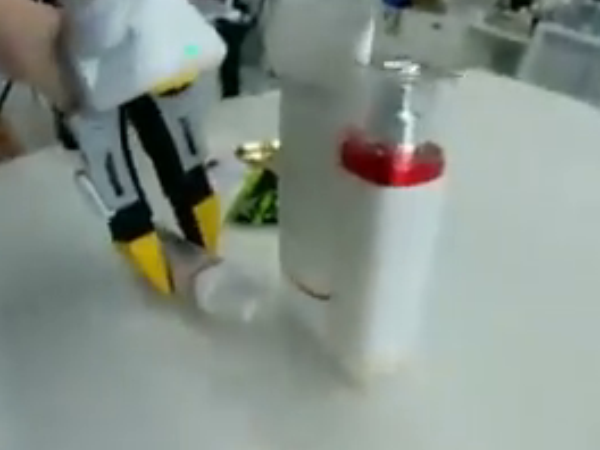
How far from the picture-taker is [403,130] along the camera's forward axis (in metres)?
0.187

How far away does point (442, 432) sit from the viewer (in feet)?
0.720

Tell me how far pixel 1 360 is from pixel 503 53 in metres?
2.677

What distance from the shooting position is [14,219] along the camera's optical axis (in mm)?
405

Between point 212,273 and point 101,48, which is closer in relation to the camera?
point 101,48

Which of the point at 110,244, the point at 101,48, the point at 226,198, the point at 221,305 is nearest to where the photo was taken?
the point at 101,48

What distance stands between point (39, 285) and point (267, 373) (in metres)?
0.192

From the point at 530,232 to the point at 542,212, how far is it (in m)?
0.051

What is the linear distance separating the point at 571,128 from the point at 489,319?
2.021 ft

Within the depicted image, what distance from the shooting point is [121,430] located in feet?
0.709

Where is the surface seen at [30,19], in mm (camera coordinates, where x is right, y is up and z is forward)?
(-160, 124, 233)

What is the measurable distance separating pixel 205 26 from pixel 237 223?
196 mm

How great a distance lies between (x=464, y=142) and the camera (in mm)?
604

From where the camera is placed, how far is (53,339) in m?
0.270

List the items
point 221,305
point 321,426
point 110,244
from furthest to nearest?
point 110,244
point 221,305
point 321,426

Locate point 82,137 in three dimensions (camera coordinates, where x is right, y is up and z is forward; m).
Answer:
(-0.122, 0.051, 0.248)

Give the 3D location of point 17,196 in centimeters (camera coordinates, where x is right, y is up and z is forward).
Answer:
(-30.1, 3.8, 44.8)

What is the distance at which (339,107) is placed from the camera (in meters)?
0.211

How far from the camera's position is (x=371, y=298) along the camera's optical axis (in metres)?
0.218

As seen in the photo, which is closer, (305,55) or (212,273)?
(305,55)

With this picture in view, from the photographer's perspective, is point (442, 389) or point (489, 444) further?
point (442, 389)

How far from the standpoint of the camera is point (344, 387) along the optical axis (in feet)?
0.811

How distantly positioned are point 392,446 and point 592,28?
567.0cm
